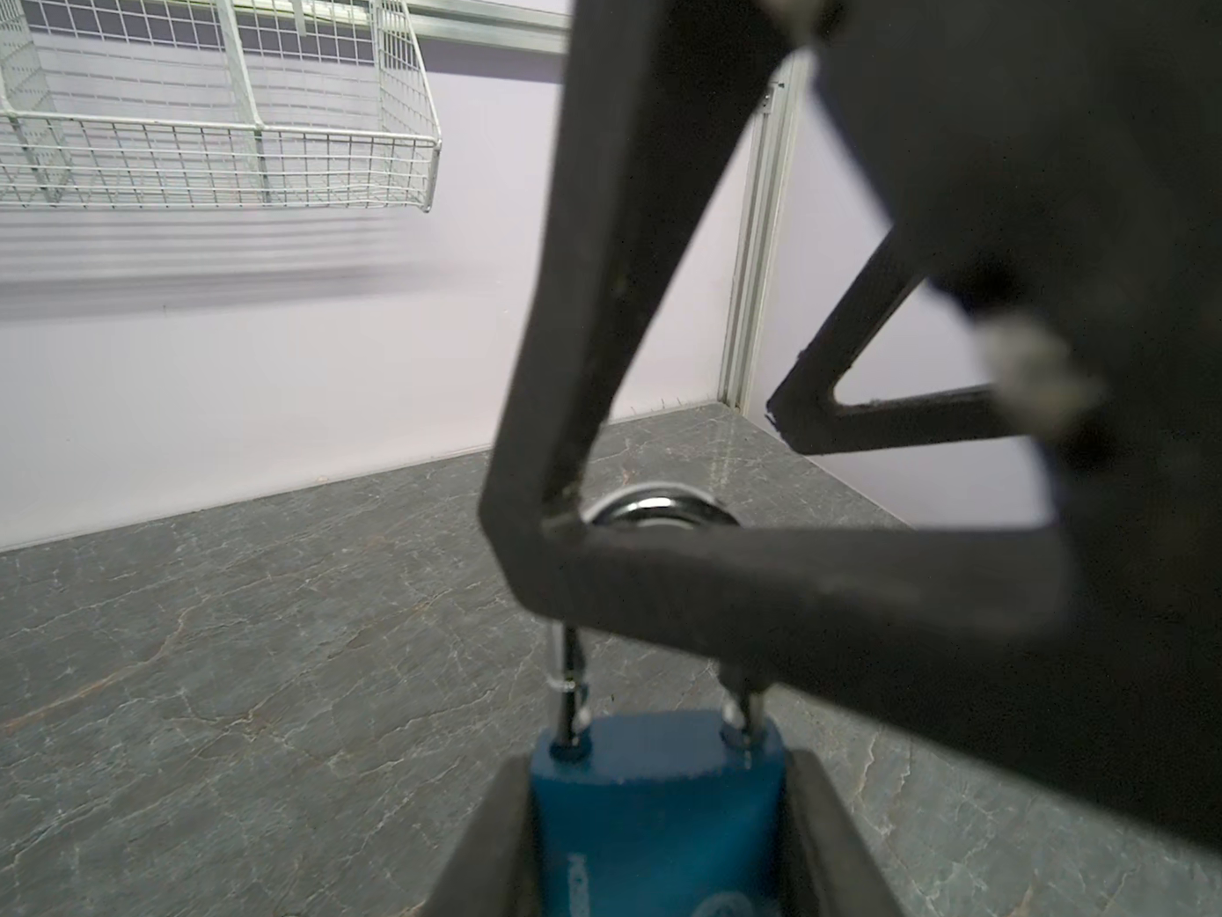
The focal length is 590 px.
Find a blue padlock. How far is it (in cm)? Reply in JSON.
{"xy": [657, 791], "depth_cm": 8.2}
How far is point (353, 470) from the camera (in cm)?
61.7
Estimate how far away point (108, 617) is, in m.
0.429
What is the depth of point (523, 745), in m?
0.369
